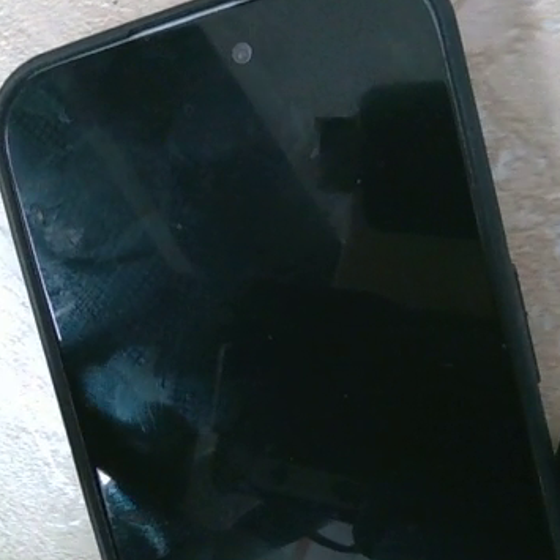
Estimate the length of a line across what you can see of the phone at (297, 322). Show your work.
Physical size ≈ 7.4 cm
Edge pixels: (54, 381), (514, 271)
Apparent size = √((514 − 54)² + (381 − 271)²) = 473 px
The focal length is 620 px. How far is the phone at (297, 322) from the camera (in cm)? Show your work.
Distance from the camera = focal length × physical size / apparent size = 620 × 7.4 / 473 = 9.7 cm
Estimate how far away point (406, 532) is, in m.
0.094
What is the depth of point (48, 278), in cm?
10.1
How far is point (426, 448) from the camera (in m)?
0.091
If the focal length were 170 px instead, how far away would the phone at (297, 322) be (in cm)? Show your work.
Distance from the camera = focal length × physical size / apparent size = 170 × 7.4 / 473 = 2.7 cm
